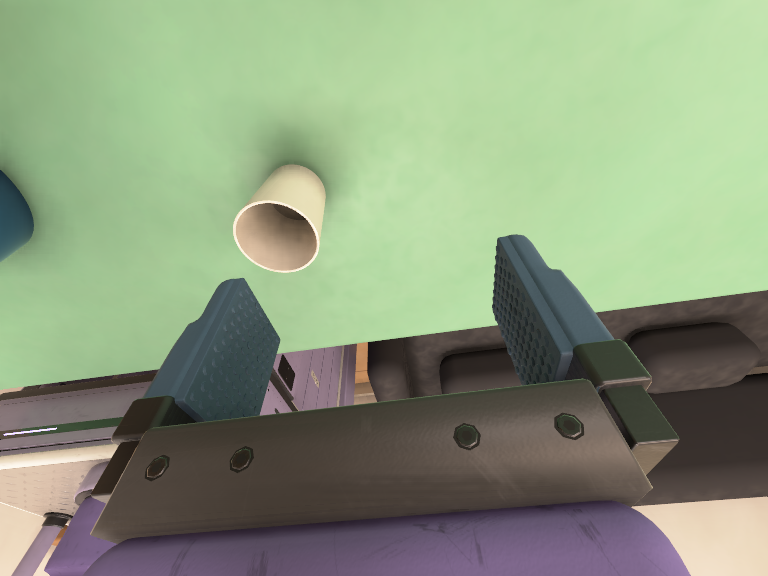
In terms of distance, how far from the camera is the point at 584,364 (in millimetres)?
71

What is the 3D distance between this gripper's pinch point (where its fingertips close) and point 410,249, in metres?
0.254

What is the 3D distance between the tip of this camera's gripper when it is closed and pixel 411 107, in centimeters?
22.1

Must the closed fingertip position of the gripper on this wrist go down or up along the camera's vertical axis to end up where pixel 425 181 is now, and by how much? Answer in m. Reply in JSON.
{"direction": "up", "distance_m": 0.110}

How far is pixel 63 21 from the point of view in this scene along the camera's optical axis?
23.9cm

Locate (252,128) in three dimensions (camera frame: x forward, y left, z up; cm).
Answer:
(29.0, 11.8, 14.4)

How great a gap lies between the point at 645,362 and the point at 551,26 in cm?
125.5

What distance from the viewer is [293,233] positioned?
0.323 meters

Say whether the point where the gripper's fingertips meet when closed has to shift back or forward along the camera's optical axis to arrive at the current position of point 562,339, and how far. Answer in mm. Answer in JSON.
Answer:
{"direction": "back", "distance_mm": 53}

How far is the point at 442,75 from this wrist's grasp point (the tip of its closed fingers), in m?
0.230

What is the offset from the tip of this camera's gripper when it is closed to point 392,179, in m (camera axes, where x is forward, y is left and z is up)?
(0.192, -0.012, 0.112)

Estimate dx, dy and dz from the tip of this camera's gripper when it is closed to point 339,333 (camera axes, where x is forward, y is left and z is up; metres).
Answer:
(0.341, 0.062, -0.064)

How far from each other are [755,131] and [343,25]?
0.386 metres

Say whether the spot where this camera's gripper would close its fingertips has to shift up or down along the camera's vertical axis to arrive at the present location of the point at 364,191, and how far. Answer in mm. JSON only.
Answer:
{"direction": "up", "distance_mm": 102}

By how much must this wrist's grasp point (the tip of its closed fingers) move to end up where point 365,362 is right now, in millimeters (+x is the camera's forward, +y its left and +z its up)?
(1789, 107, -442)

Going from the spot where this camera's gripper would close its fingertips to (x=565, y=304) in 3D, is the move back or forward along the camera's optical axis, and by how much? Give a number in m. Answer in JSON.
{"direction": "back", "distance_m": 0.046}

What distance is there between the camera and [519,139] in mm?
301

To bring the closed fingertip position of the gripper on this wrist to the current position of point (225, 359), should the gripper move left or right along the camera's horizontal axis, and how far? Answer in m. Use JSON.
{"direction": "left", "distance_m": 0.048}

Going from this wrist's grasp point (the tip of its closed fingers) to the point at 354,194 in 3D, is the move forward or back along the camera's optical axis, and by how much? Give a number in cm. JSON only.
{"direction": "forward", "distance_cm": 20.1}

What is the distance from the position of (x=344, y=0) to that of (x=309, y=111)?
0.081 meters
